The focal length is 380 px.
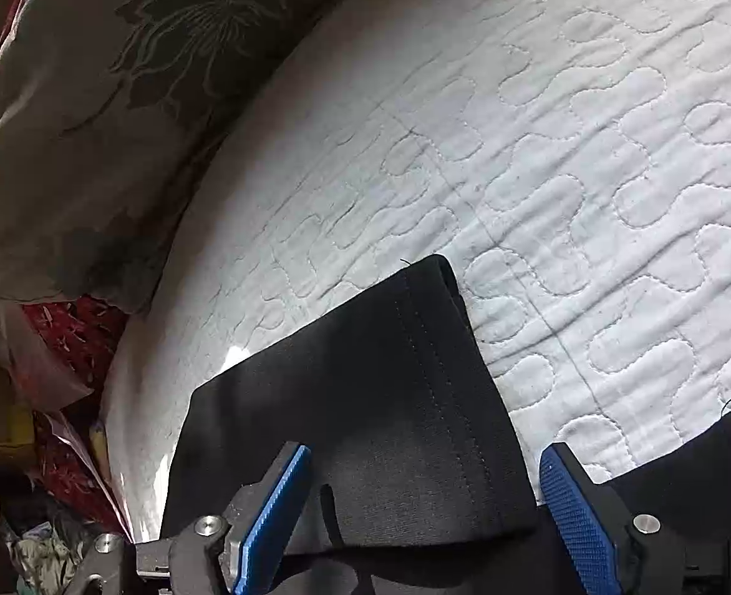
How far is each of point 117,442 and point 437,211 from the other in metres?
0.699

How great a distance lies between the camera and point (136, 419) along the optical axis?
438mm

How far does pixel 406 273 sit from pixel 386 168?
52 mm

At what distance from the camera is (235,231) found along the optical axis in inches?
10.02

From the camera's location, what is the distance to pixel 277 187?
0.225 m

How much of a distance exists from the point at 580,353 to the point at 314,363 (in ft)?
0.372

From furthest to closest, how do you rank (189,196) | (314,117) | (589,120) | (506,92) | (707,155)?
(189,196)
(314,117)
(506,92)
(589,120)
(707,155)

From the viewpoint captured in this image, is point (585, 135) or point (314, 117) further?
point (314, 117)

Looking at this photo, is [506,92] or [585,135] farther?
[506,92]

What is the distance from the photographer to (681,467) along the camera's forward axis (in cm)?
7.6

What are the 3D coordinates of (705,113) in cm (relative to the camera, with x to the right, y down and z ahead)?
(11.0, -7.0, 8.1)

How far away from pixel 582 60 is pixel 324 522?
217mm

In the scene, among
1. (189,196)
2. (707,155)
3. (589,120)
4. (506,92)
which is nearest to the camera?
(707,155)

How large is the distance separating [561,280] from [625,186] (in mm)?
41

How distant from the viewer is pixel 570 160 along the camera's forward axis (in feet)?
0.376

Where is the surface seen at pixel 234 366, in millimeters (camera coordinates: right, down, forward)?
(-80, 39, 220)

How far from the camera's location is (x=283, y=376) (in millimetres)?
185

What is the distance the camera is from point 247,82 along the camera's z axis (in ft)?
0.915

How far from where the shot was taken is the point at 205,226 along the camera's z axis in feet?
0.988

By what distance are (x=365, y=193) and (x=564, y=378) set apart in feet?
0.383

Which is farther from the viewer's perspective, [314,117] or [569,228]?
[314,117]

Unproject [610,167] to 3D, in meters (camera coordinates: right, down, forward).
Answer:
(0.080, -0.047, 0.105)

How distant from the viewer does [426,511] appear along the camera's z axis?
0.116m
